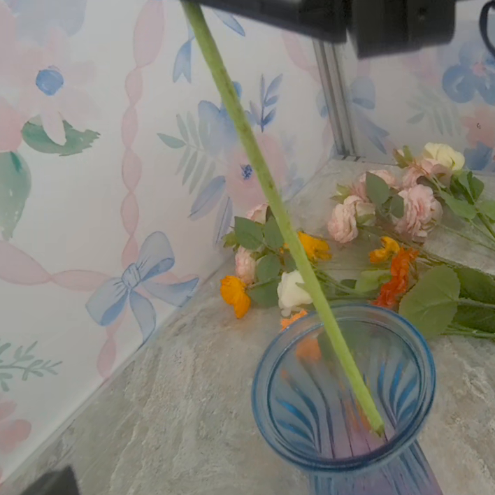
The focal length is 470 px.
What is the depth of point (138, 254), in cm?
65.5
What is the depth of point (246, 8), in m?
0.166
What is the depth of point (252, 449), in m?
0.485
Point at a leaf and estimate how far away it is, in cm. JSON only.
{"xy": [7, 172], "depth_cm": 51.5}
